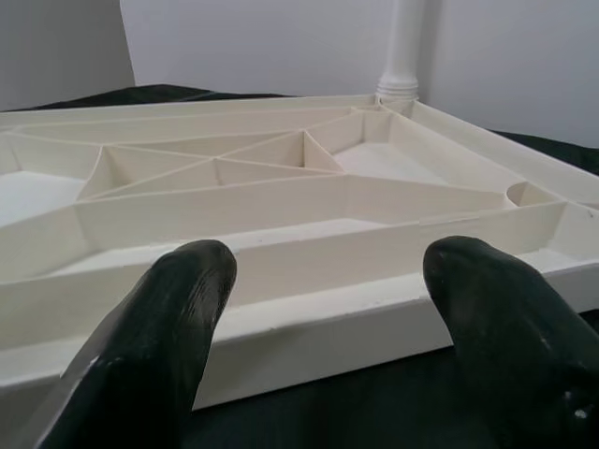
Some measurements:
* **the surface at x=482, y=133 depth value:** 33.7 cm
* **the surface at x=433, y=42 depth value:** 41.1 cm
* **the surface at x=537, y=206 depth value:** 19.0 cm
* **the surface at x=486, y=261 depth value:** 7.7 cm
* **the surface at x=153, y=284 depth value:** 6.9 cm
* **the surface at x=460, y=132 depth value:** 36.6 cm
